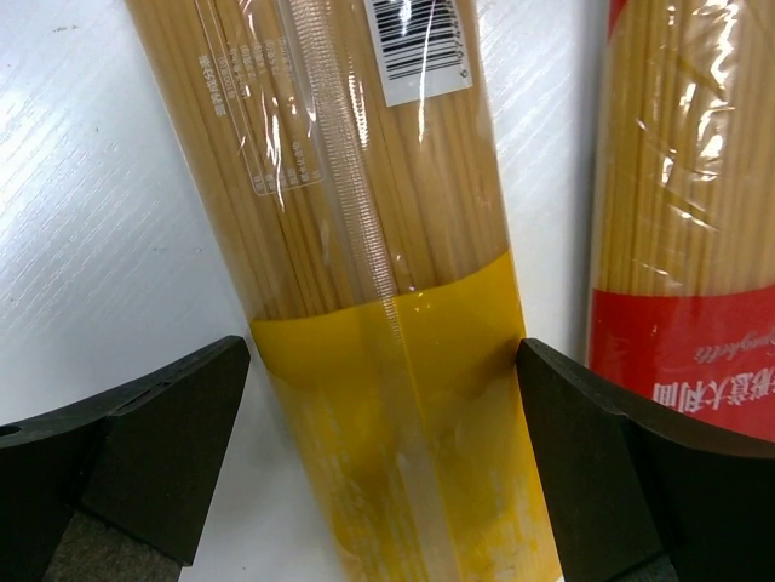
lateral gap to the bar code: right 1.0 centimeters
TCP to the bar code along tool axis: 2.8 centimeters
